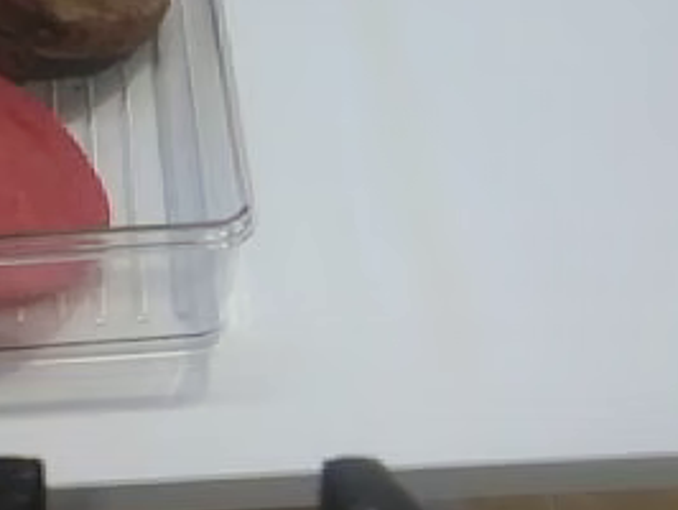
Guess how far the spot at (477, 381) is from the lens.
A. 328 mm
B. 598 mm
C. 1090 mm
A
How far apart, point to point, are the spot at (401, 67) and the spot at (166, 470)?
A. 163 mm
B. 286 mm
A
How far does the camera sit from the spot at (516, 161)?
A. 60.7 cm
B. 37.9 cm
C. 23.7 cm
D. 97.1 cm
B
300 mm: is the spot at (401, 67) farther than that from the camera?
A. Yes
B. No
A
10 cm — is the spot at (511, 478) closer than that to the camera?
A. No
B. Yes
A
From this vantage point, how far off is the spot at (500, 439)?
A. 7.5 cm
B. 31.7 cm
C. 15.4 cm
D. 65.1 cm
B
